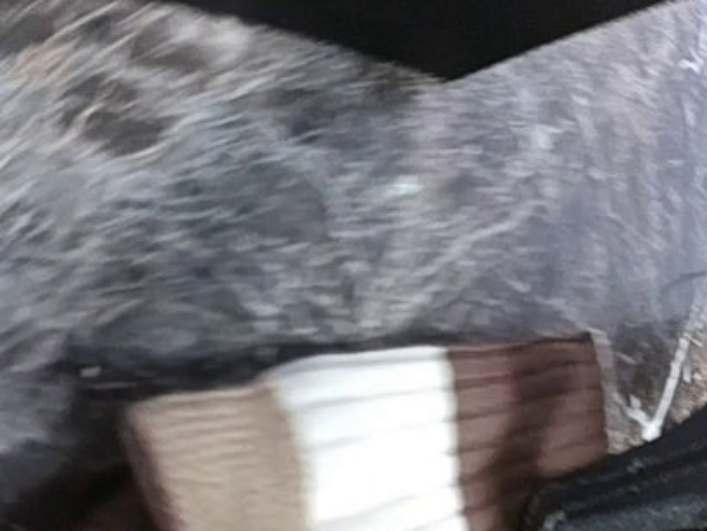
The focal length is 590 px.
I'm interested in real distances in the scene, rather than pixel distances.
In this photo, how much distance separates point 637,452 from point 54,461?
11.4cm

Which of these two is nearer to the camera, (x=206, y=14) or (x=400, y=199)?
(x=206, y=14)

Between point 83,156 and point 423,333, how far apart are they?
81 millimetres

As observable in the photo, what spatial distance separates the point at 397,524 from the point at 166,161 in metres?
0.077

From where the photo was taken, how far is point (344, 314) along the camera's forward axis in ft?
0.388

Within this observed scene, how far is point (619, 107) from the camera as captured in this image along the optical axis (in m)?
0.233

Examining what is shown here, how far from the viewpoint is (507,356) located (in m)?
0.132

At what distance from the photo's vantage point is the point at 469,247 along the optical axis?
0.484 feet

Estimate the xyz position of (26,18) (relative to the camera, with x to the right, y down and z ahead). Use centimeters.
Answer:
(-5.3, -4.2, 8.2)

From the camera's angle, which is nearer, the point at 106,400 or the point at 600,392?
the point at 106,400

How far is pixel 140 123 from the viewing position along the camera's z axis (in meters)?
0.094

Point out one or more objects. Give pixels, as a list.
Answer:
- cream band [373,466]

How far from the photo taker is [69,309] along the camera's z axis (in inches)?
3.27

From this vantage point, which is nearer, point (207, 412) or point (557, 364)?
point (207, 412)

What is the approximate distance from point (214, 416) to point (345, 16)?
0.262 ft

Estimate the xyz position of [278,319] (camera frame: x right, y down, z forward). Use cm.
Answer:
(-1.4, 1.0, 10.8)

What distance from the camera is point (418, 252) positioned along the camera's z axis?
0.442ft

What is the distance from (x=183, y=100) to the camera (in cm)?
10.0
